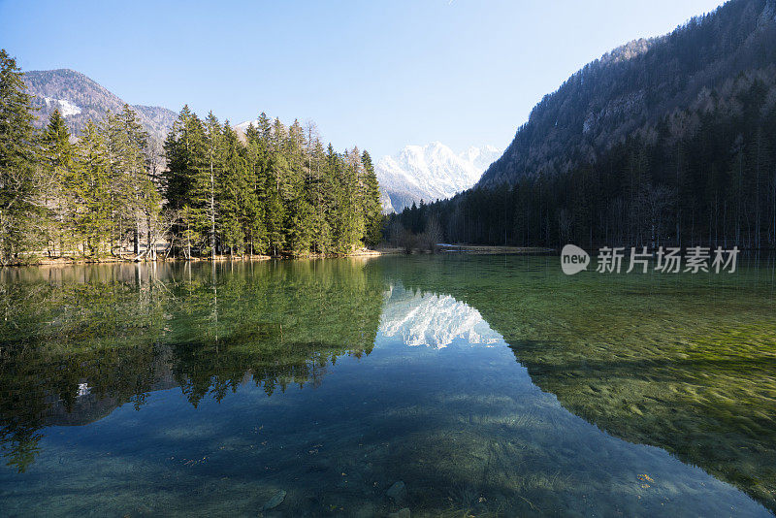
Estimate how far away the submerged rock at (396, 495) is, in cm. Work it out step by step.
Opposite edges: (396, 481), (396, 510)
Actual size ≈ 24.8 cm
Apparent size = 510 - 481 = 29 px
Focal length ≈ 340 px
Depth = focal length × actual size / apparent size = 340 × 24.8 / 29 = 290.8 cm
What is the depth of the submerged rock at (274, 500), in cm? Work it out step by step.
Opposite edges: (264, 510), (286, 490)
Actual size ≈ 24.1 cm
Apparent size = √((286 - 264)² + (510 - 490)²) = 30 px
Depth = focal length × actual size / apparent size = 340 × 24.1 / 30 = 273.1 cm
